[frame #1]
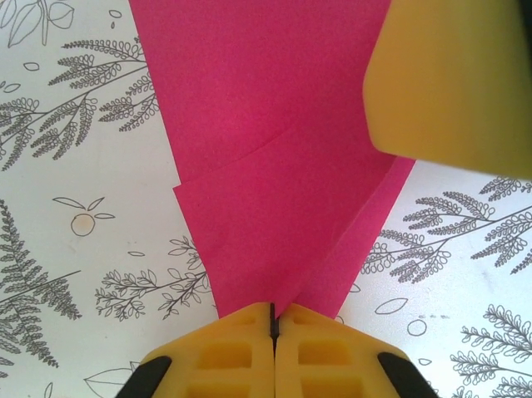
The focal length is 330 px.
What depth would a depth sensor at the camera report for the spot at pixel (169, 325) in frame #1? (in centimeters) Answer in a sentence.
From where the picture was taken, the spot at pixel (169, 325) in frame #1 is about 11.2 cm away.
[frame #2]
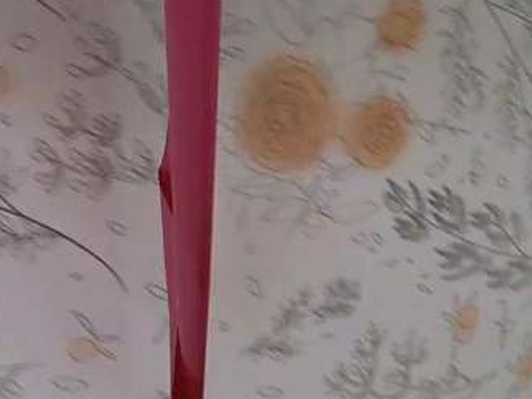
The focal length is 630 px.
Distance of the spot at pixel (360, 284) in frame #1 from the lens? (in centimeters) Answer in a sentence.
Seen from the camera, the spot at pixel (360, 284) in frame #1 lies at a depth of 10.9 cm.
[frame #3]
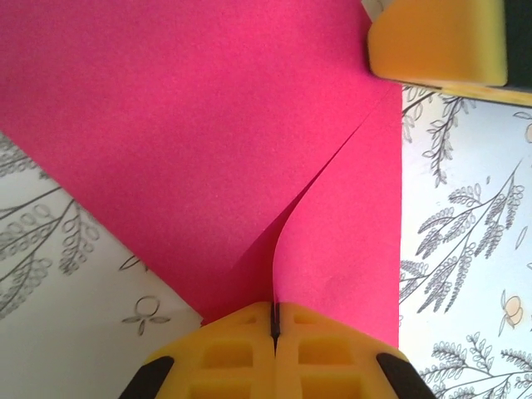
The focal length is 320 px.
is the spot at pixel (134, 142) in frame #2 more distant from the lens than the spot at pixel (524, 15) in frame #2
No
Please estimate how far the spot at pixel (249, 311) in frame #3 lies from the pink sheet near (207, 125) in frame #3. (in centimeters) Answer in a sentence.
The Euclidean distance from the spot at pixel (249, 311) in frame #3 to the pink sheet near (207, 125) in frame #3 measures 5.0 cm.
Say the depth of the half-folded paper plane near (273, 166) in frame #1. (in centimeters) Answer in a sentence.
The distance between the camera and the half-folded paper plane near (273, 166) in frame #1 comes out to 10.8 cm.
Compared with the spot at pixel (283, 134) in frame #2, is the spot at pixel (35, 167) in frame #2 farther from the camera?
No
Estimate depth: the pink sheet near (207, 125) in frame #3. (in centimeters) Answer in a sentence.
The pink sheet near (207, 125) in frame #3 has a depth from the camera of 8.5 cm.
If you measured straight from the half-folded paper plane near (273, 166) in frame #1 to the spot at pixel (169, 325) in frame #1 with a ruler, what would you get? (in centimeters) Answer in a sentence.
The straight-line distance between the half-folded paper plane near (273, 166) in frame #1 and the spot at pixel (169, 325) in frame #1 is 6.6 cm.
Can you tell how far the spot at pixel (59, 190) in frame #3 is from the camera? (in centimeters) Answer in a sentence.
The scene depth at the spot at pixel (59, 190) in frame #3 is 7.4 cm.
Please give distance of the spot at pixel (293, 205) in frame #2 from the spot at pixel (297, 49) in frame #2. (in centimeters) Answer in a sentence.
The distance separating the spot at pixel (293, 205) in frame #2 and the spot at pixel (297, 49) in frame #2 is roughly 5.4 cm.
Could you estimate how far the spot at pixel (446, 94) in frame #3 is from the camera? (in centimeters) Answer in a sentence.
In camera coordinates, the spot at pixel (446, 94) in frame #3 has a depth of 11.3 cm.
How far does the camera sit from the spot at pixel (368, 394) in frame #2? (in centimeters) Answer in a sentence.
The spot at pixel (368, 394) in frame #2 has a depth from the camera of 26.8 cm.
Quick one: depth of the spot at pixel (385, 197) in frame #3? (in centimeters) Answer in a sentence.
The spot at pixel (385, 197) in frame #3 appears at a camera distance of 10.7 cm.
